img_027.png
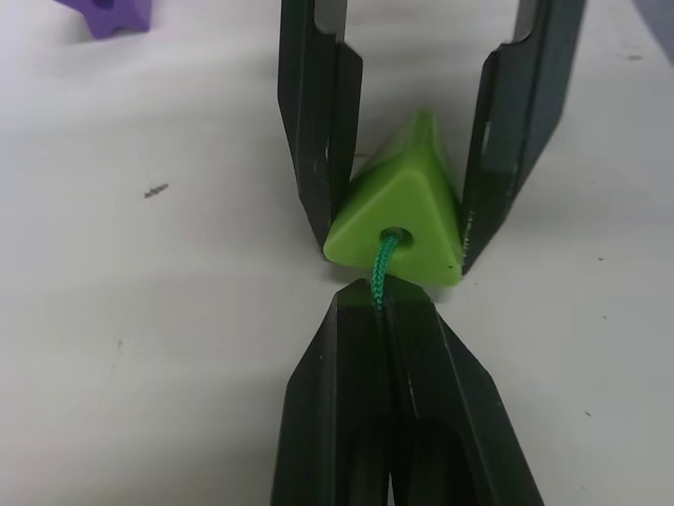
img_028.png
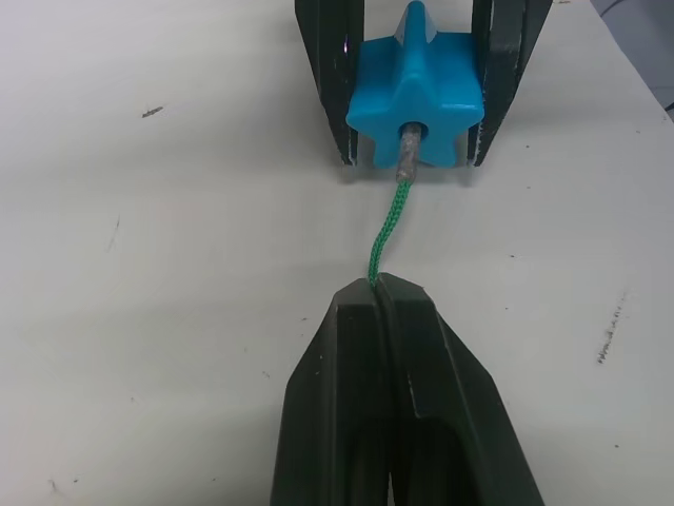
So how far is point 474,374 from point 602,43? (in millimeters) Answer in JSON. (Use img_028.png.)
{"value_mm": 132}

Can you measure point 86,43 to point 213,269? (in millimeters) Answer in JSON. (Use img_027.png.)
{"value_mm": 125}

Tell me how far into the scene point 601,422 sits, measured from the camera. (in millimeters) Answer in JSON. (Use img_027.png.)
{"value_mm": 86}

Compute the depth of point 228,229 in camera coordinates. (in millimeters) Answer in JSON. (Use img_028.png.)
{"value_mm": 112}

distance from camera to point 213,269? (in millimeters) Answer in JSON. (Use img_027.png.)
{"value_mm": 110}

